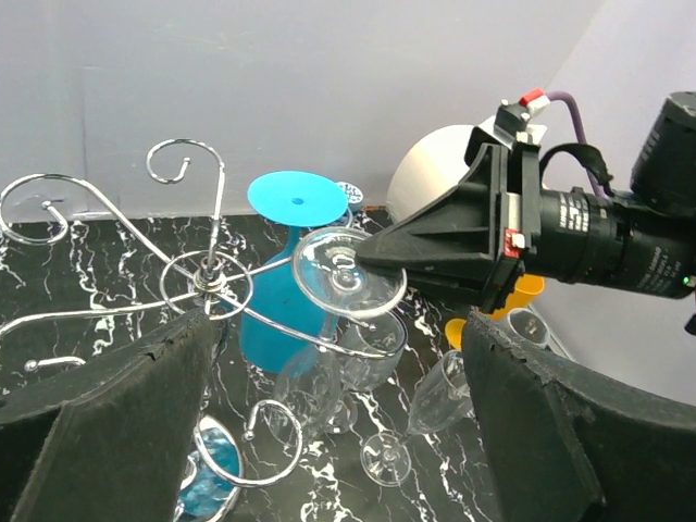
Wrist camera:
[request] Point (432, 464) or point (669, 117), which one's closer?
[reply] point (669, 117)
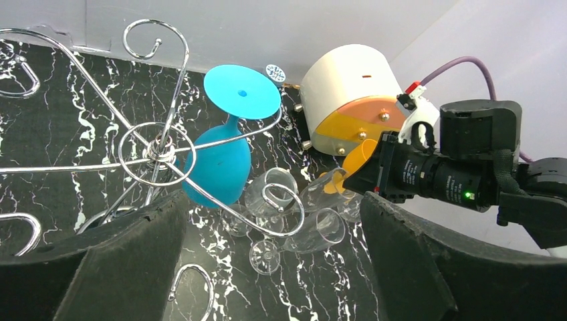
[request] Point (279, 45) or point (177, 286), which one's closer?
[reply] point (177, 286)
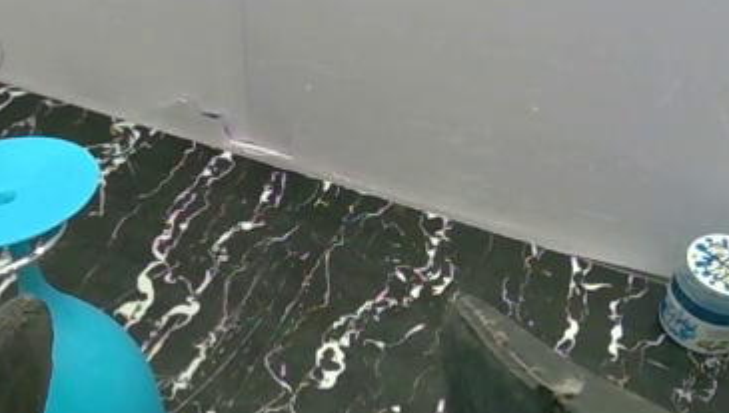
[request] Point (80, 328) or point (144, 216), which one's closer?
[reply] point (80, 328)
